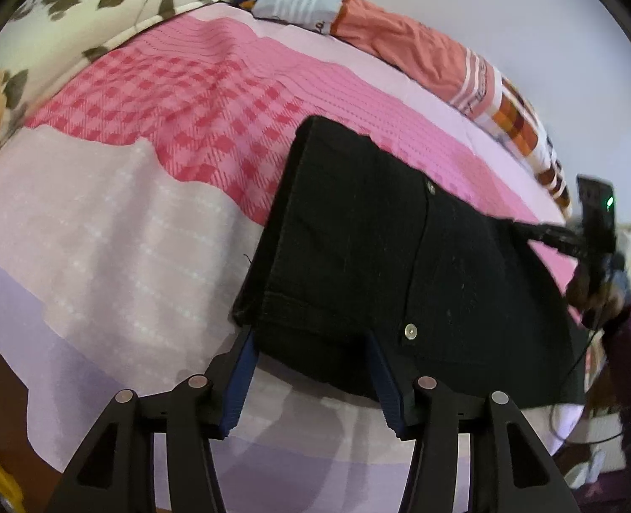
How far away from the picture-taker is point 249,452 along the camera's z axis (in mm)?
106

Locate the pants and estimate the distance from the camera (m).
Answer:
(373, 248), 0.146 m

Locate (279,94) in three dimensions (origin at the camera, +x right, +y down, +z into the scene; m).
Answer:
(-0.035, -0.163, 0.222)

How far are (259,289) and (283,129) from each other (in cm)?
15.1

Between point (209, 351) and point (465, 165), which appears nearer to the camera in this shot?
point (209, 351)

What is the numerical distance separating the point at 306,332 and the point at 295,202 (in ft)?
0.211

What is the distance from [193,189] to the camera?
0.480 ft

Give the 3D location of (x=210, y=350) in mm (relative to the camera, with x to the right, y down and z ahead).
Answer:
(-56, 50, 123)

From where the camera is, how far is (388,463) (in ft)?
0.409

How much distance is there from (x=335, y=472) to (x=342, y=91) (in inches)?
14.37

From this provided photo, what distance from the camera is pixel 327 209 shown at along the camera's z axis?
0.448ft

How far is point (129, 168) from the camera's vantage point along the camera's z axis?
0.126m

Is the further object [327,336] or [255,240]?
[255,240]

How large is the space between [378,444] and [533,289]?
0.268 m

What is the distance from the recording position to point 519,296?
220mm

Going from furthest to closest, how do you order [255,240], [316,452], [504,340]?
[504,340] → [255,240] → [316,452]

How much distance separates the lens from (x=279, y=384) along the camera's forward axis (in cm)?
12.8

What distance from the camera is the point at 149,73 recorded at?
17.8 cm
